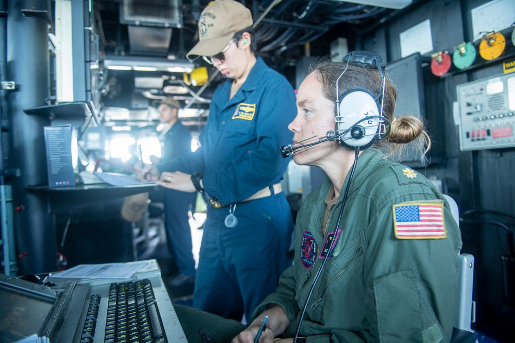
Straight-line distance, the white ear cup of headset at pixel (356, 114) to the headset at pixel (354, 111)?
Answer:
0.005 m
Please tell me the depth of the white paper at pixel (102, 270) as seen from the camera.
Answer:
0.917 m
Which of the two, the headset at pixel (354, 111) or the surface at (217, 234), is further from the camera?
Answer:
the surface at (217, 234)
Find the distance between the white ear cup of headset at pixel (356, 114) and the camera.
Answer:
0.755 m
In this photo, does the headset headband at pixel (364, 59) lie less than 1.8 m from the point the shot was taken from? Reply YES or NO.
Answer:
YES
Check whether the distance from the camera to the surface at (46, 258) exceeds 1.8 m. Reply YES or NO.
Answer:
NO
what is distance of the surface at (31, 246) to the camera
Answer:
1.109 m
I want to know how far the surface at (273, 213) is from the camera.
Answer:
1.160 m
